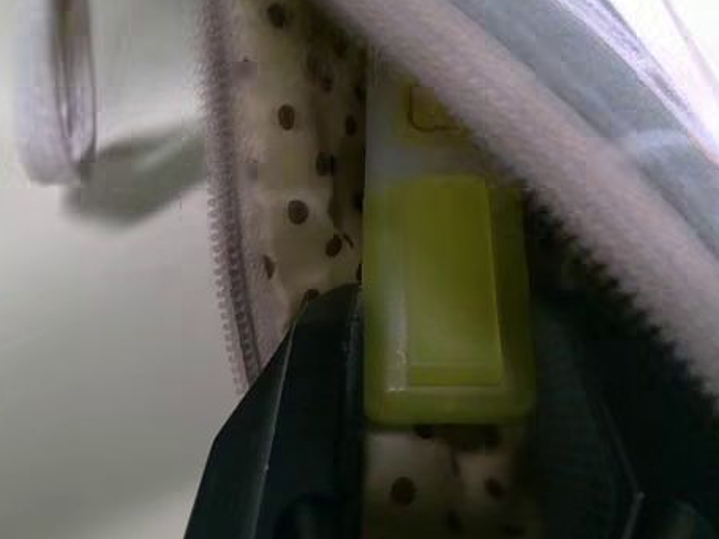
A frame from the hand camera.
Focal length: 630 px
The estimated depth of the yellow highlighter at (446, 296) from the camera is 0.084 meters.
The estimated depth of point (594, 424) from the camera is 0.062 meters.
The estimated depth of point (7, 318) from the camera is 0.128 meters.
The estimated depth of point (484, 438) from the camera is 0.083 meters.
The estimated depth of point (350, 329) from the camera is 0.082 meters.
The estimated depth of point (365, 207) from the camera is 0.091 meters.
